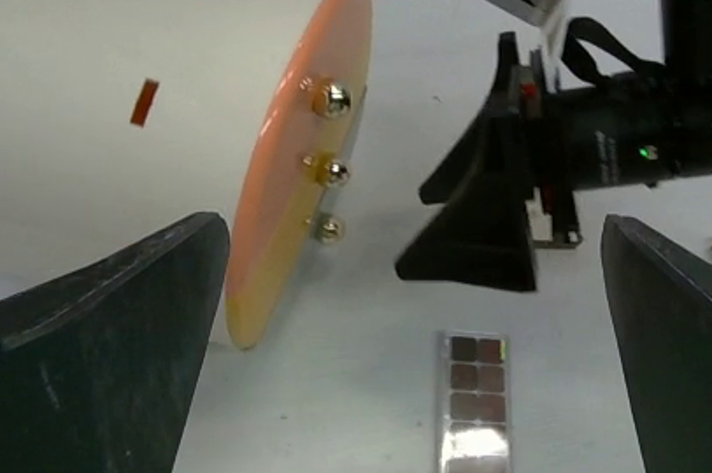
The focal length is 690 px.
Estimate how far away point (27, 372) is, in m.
0.080
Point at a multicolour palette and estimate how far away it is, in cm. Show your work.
Position in the image: (474, 430)
Edge pixels: (439, 429), (509, 429)
Apparent size = 509 − 439 = 70 px
Actual size ≈ 5.1 cm
Distance = focal length × actual size / apparent size = 690 × 5.1 / 70 = 50.3 cm
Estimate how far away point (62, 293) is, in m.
0.098
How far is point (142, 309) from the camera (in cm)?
11.0
